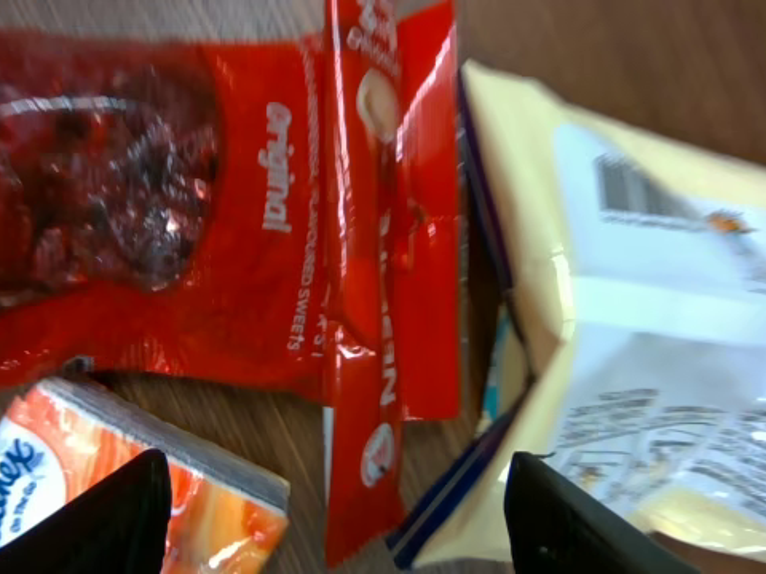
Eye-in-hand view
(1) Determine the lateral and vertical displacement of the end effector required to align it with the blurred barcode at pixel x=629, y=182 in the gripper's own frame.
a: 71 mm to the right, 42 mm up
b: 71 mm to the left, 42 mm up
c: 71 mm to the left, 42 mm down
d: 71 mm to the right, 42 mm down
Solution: a
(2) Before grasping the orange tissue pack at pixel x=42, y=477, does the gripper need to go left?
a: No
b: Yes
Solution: b
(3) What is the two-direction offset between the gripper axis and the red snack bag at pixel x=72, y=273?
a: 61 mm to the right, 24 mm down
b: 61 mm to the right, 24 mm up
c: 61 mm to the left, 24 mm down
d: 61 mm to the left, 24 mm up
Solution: d
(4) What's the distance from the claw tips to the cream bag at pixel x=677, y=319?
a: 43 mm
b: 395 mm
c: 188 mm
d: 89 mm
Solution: d
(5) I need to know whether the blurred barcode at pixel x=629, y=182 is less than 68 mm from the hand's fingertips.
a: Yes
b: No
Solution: b
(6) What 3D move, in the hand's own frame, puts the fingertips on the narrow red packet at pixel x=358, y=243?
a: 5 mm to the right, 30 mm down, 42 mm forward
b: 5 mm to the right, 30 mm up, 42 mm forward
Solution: b
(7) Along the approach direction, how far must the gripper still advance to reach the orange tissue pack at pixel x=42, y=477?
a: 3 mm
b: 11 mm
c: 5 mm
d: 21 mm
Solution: d
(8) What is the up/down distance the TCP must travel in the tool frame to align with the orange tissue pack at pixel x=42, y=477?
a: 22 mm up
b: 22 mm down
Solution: b
